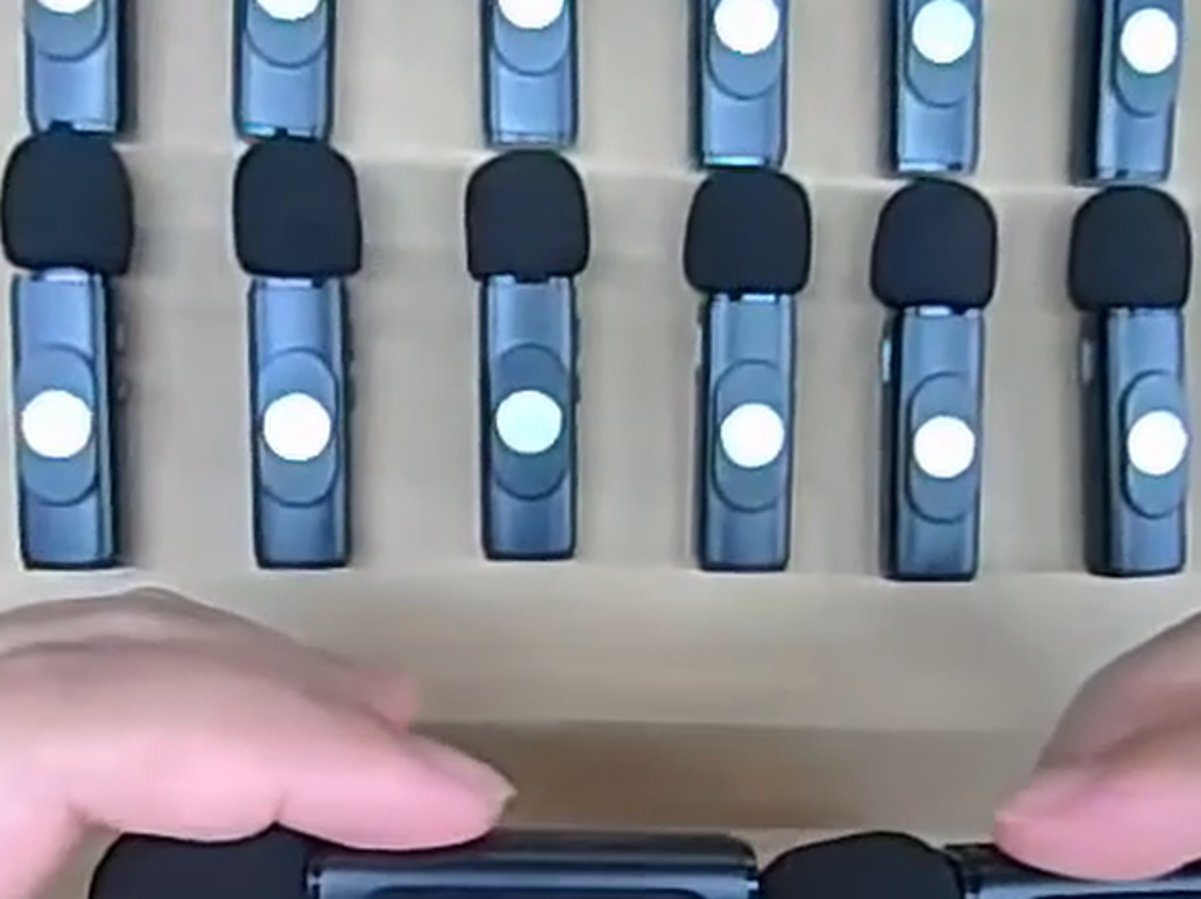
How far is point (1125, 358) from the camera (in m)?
0.264
